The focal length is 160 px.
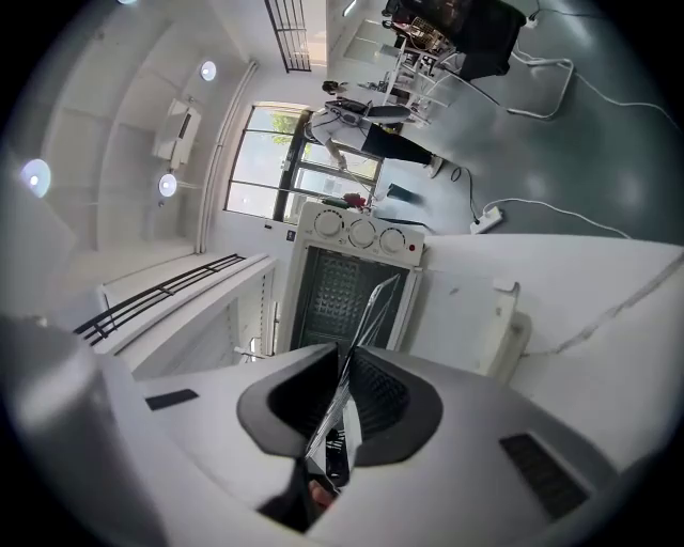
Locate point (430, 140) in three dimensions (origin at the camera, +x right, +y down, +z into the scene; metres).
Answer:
(1.139, -1.717, 1.695)

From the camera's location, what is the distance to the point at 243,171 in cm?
368.0

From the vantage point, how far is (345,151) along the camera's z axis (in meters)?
3.76

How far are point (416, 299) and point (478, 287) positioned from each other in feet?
0.50

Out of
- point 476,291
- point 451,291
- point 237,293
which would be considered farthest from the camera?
point 237,293

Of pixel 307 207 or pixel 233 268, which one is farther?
pixel 233 268

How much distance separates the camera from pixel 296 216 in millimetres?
4124

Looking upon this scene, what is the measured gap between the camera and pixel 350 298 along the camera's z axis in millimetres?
341

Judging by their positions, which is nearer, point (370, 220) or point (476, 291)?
point (476, 291)

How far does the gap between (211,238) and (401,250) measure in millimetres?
5473

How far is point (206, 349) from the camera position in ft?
6.84

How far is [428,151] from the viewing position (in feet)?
5.05

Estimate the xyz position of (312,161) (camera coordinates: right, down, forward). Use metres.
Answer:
(-0.883, -2.832, 3.825)

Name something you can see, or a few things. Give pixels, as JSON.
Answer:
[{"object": "rack", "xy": [369, 322]}]

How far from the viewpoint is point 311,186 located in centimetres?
399.0

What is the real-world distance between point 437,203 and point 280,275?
410.5 centimetres

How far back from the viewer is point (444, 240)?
28.2 cm

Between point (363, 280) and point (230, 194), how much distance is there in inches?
205.98
